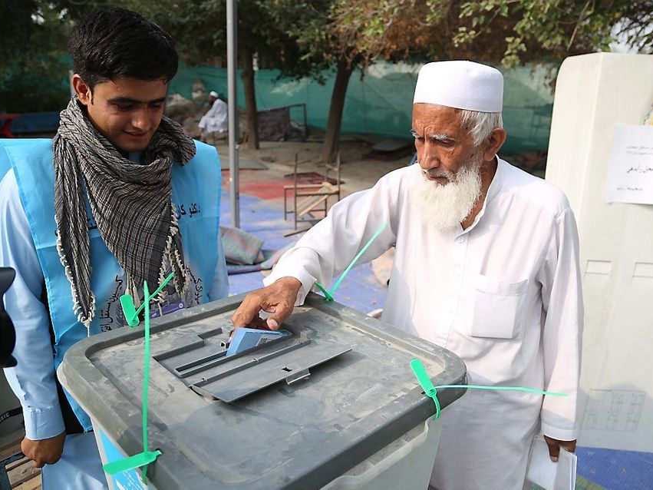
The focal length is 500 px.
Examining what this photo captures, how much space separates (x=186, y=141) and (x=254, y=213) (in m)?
6.52

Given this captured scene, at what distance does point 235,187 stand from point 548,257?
480 centimetres

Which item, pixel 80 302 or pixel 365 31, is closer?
pixel 80 302

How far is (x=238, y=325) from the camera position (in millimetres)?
1231

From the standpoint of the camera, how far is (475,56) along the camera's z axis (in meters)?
8.91

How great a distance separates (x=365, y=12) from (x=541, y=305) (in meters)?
6.47

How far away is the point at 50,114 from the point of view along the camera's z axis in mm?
15744

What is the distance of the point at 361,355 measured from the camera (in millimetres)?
1143

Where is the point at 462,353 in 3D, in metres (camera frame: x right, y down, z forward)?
(0.43, 0.35, 1.59)

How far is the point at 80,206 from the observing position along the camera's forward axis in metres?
1.43

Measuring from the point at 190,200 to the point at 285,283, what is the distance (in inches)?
21.3

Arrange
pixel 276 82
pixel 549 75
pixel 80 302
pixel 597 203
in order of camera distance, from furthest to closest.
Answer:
pixel 276 82 > pixel 549 75 > pixel 597 203 > pixel 80 302

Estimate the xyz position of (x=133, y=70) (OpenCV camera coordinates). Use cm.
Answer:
(-52, -47, 138)

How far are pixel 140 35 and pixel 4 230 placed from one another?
2.08ft

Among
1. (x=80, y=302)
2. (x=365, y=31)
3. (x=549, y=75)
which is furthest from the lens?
(x=549, y=75)

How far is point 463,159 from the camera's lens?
1565 mm

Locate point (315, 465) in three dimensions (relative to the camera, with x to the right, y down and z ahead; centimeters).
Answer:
(-2, 34, 77)

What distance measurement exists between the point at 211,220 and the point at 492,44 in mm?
8027

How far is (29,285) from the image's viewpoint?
1.44 m

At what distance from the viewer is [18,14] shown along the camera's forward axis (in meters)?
13.8

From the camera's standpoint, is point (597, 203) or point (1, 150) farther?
point (597, 203)

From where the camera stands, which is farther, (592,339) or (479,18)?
(479,18)

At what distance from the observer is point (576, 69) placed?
2533 mm
